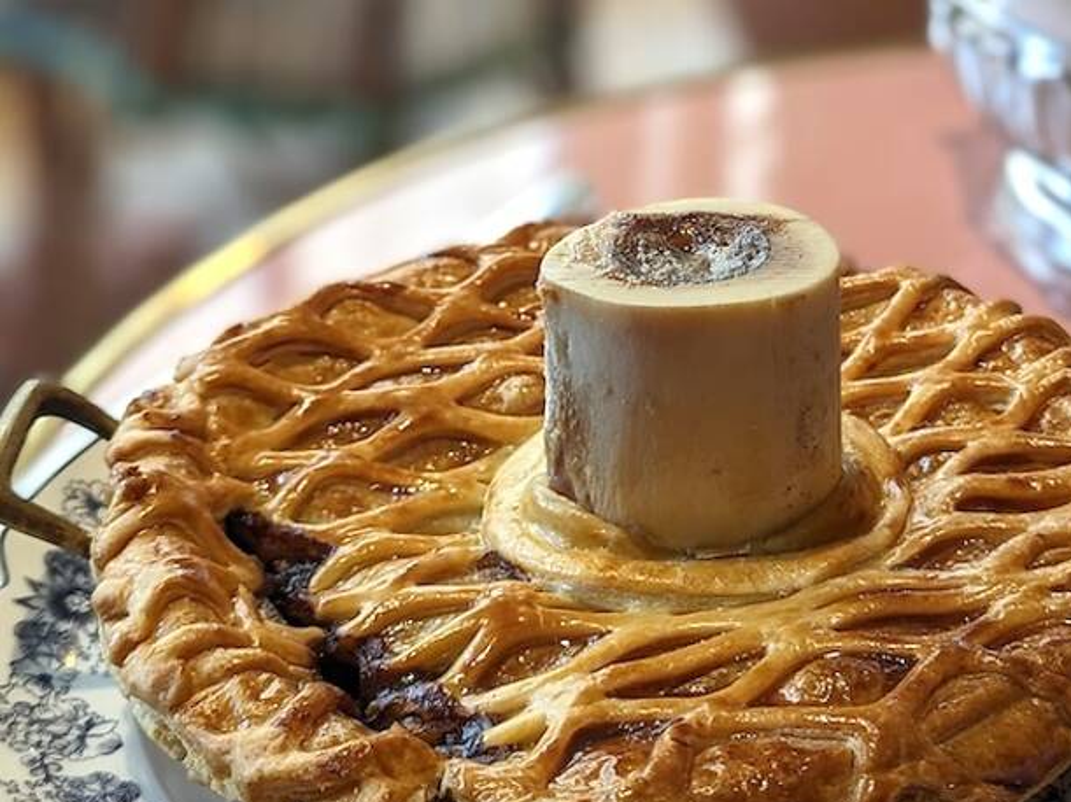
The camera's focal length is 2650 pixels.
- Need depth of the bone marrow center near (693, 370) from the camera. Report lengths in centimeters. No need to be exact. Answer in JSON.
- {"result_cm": 46}
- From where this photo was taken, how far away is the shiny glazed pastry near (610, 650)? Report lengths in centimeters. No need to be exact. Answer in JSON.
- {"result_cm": 45}
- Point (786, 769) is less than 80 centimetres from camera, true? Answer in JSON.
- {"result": true}
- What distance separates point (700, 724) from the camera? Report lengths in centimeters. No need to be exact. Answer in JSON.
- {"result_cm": 44}
